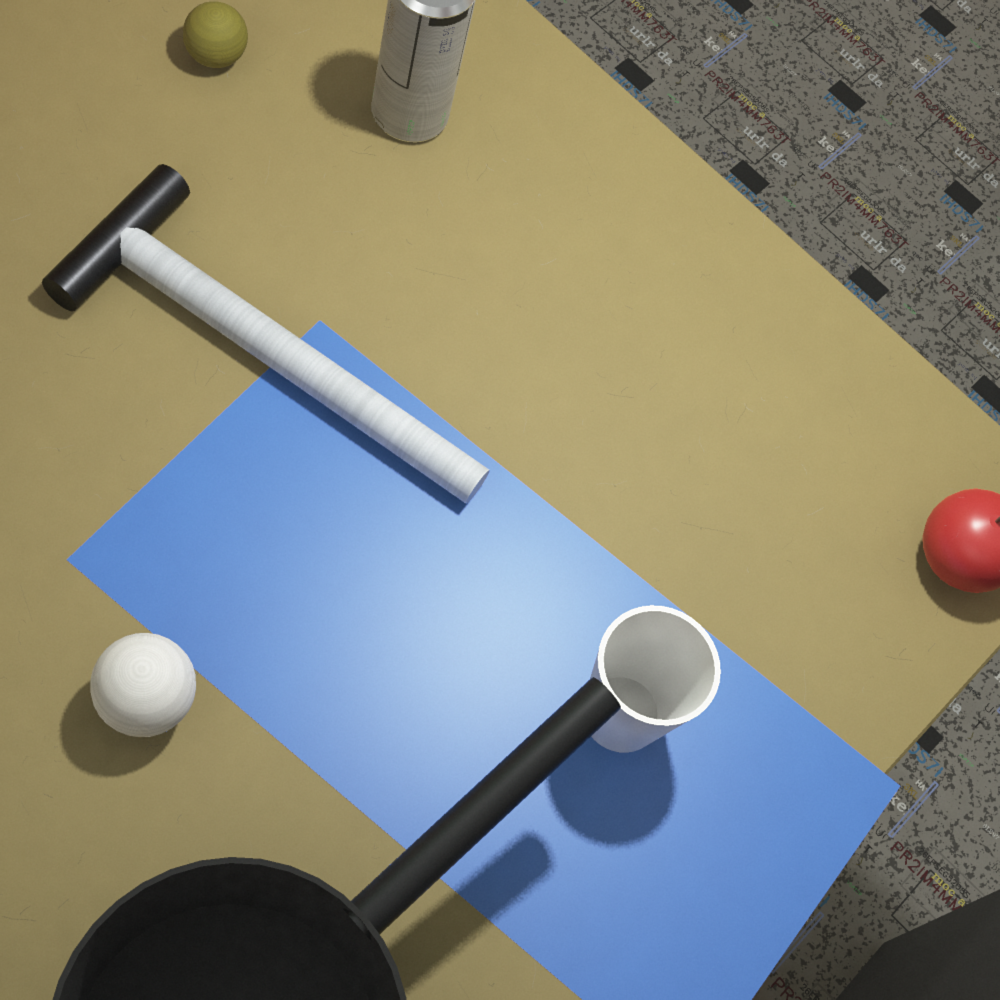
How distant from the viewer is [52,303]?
3.404 ft

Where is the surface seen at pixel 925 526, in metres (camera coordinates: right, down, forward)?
(0.265, 0.016, 1.046)

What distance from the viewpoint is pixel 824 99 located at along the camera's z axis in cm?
226.2

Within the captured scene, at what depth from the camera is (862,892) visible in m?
1.815

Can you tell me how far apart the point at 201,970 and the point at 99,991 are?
53 mm

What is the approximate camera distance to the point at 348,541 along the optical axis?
100.5cm

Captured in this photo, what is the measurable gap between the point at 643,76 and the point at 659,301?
1196 mm

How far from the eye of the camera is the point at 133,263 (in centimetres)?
103.7

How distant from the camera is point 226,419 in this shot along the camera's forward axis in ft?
3.361

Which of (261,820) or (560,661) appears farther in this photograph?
(560,661)

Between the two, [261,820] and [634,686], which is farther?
[634,686]

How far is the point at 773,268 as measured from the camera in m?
1.139

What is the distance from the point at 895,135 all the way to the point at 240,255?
1.413 m

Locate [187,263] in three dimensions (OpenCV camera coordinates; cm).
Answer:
(-19.3, -14.6, 103.8)

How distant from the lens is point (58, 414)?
1.008m

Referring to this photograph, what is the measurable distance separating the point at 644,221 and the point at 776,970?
947 millimetres

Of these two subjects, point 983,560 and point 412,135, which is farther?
point 412,135
